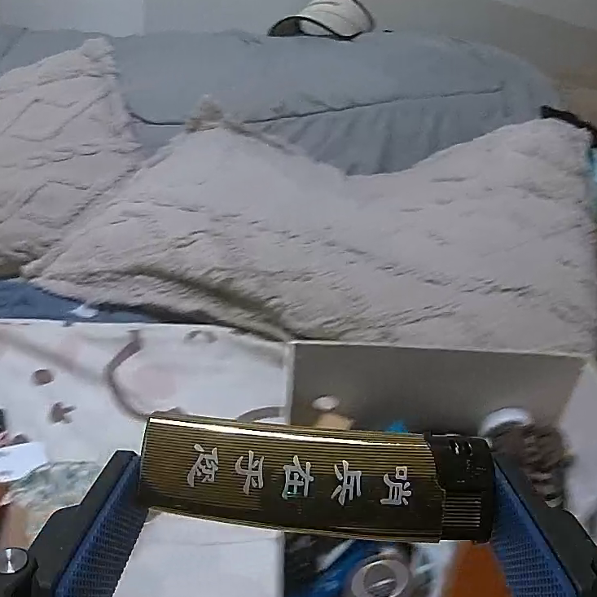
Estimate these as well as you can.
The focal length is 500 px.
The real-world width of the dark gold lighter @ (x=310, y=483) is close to 1 inch.
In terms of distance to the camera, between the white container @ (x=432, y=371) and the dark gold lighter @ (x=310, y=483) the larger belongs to the white container.
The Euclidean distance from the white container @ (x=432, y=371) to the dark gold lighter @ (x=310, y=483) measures 12 inches.
